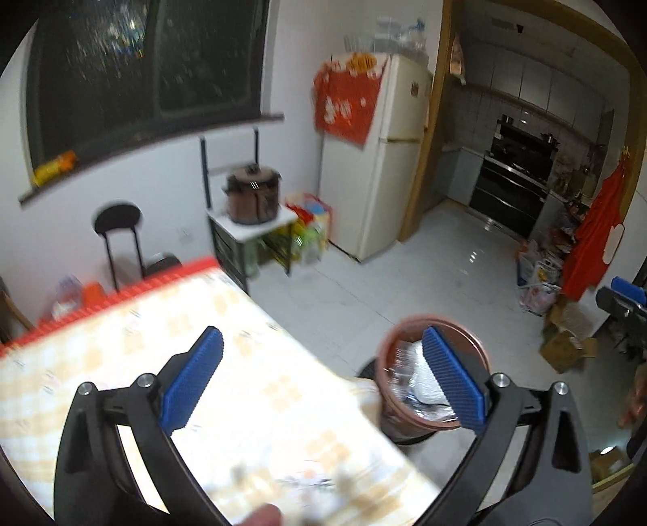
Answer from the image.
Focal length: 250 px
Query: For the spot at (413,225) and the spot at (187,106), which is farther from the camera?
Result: the spot at (413,225)
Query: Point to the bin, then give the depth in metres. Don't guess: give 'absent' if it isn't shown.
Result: (409,424), 0.3 m
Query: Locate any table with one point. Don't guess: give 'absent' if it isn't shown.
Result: (121,347)
